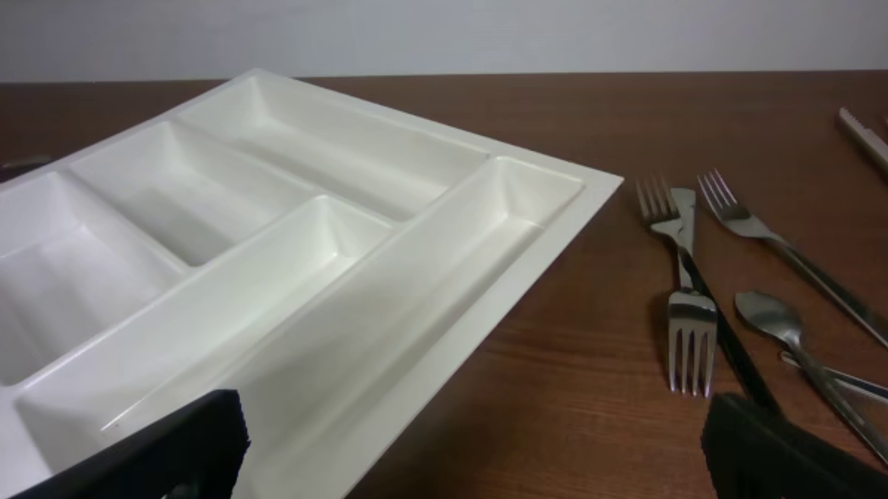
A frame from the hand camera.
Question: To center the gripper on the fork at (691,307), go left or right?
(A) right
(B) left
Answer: A

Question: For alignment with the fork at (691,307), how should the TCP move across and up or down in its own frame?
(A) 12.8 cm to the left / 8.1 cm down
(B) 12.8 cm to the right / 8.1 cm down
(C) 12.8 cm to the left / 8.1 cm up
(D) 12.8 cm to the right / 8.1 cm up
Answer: B

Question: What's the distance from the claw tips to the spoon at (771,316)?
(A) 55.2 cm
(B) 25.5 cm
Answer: B

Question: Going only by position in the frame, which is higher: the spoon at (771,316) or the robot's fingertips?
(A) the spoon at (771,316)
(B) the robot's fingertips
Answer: A

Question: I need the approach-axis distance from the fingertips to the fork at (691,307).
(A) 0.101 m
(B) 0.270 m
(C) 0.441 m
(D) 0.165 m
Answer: D

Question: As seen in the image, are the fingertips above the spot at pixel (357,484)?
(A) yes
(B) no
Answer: A

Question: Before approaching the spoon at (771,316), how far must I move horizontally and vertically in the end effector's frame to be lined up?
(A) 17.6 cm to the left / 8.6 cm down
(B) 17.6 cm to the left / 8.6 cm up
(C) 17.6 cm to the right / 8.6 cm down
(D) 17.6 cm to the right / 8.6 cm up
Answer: C

